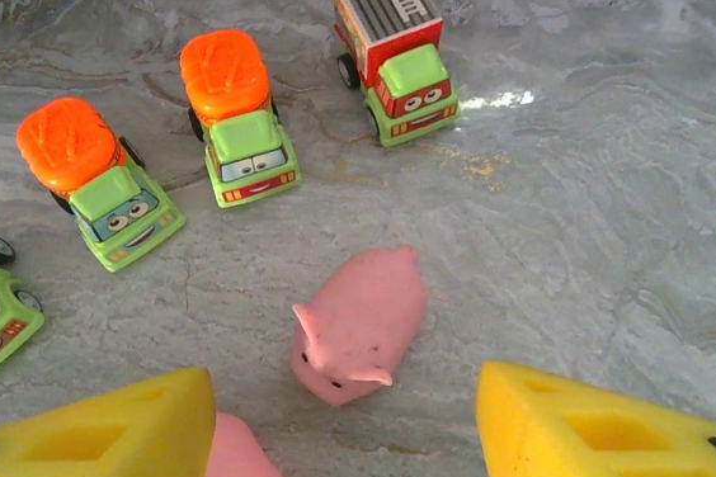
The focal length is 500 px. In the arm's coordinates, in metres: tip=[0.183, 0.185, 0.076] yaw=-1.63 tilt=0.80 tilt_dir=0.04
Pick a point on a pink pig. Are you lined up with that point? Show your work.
Pink pig: at (357, 329)
Going straight down, the gripper lands at: (360, 387)
Error right in the picture ≈ 0.000 m
Error up in the picture ≈ 0.015 m
Picture right, in the arm's axes = (cos(yaw), sin(yaw)) = (cos(-1.63), sin(-1.63)) = (-0.059, -0.998)
Picture up, in the arm's axes = (-sin(yaw), cos(yaw)) = (0.998, -0.059)
Move = error right × picture right + error up × picture up = 0.000 × (-0.059, -0.998) + 0.015 × (0.998, -0.059) = (0.015, -0.001) m
New position = tip + move = (0.183, 0.185) + (0.015, -0.001) = (0.198, 0.184) m
Length of the move = √(0.015² + (-0.001)²) = 0.015 m
Lined up (within 0.02 m)? 0.015 < 0.02, so yes
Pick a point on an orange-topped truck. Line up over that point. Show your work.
Orange-topped truck: at (92, 170)
Going straight down, the gripper lands at: (360, 387)
Error right in the picture ≈ -0.078 m
Error up in the picture ≈ 0.062 m
Picture right, in the arm's axes = (cos(yaw), sin(yaw)) = (cos(-1.63), sin(-1.63)) = (-0.059, -0.998)
Picture up, in the arm's axes = (-sin(yaw), cos(yaw)) = (0.998, -0.059)
Move = error right × picture right + error up × picture up = -0.078 × (-0.059, -0.998) + 0.062 × (0.998, -0.059) = (0.066, 0.074) m
New position = tip + move = (0.183, 0.185) + (0.066, 0.074) = (0.249, 0.259) m
Length of the move = √(0.066² + 0.074²) = 0.099 m
Lined up to begin with (within 0.02 m)? 0.099 ≥ 0.02, so no
